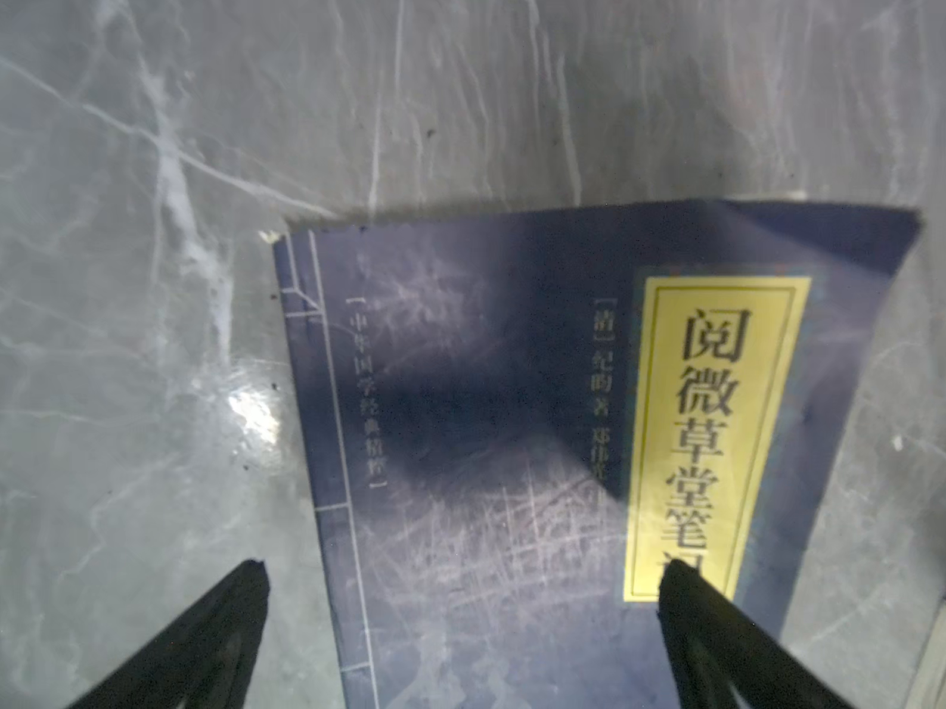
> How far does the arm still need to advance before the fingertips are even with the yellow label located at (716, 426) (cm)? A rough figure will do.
2 cm
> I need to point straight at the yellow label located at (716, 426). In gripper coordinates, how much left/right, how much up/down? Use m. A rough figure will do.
right: 0.07 m, then up: 0.03 m
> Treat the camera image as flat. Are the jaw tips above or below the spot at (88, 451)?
below
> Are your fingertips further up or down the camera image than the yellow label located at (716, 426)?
down
